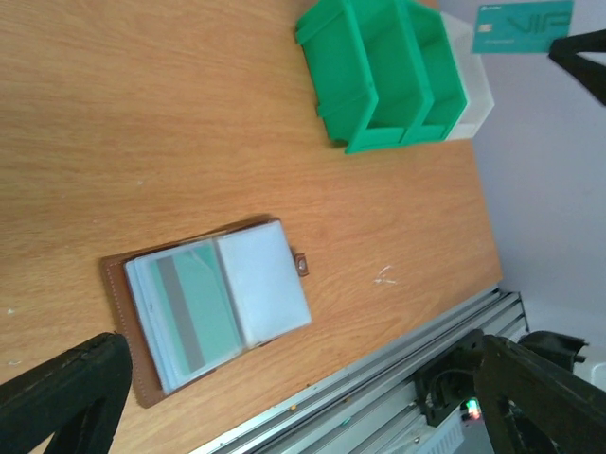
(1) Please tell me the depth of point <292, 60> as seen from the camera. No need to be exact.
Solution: Maybe 16 inches.
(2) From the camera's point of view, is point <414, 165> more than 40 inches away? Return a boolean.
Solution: false
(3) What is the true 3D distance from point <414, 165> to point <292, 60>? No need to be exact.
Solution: It comes to 10 inches.
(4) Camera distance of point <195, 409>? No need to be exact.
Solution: 11 inches.
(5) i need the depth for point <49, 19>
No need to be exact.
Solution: About 10 inches.
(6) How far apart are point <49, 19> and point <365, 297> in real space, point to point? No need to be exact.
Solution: 15 inches or so.
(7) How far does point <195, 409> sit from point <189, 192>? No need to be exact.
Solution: 7 inches
